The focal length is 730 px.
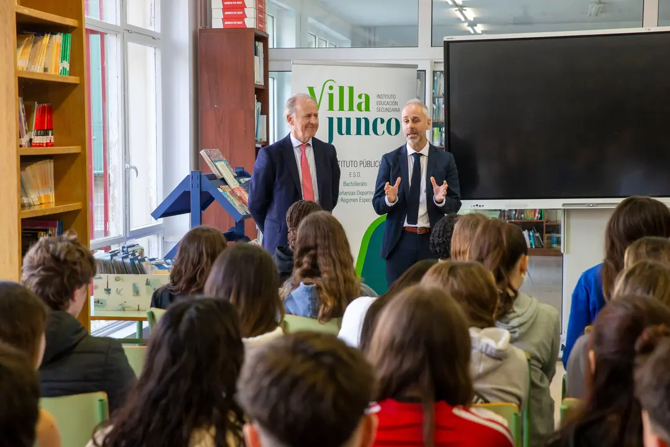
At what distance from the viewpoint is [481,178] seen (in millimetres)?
4938

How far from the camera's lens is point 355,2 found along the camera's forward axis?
6.88 metres

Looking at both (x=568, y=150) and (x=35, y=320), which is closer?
(x=35, y=320)

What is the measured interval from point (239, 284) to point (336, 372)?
3.64 ft

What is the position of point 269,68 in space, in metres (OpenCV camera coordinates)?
(-0.63, -1.48, 7.00)

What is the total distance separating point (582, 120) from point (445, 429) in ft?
12.7

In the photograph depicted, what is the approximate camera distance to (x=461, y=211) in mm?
6898

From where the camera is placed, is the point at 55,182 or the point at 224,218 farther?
the point at 224,218

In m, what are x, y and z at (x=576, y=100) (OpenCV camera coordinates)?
(1.60, -0.81, 4.85)

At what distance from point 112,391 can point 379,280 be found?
3686 millimetres

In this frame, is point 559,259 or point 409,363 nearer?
point 409,363

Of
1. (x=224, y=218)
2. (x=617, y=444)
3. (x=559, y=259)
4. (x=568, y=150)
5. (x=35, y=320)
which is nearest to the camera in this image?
(x=617, y=444)

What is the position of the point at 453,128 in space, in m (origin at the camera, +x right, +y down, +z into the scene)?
(0.80, -0.64, 4.93)

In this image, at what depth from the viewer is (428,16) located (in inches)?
260

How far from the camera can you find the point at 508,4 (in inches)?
258

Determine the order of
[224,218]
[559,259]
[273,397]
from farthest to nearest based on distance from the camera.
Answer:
[559,259] > [224,218] > [273,397]

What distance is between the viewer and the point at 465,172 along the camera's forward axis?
495cm

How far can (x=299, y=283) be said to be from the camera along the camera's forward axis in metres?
2.84

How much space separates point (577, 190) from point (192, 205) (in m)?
2.57

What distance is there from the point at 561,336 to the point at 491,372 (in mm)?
3506

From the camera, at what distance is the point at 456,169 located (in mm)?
4602

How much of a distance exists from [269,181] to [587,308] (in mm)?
2023

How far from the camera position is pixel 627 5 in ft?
20.7
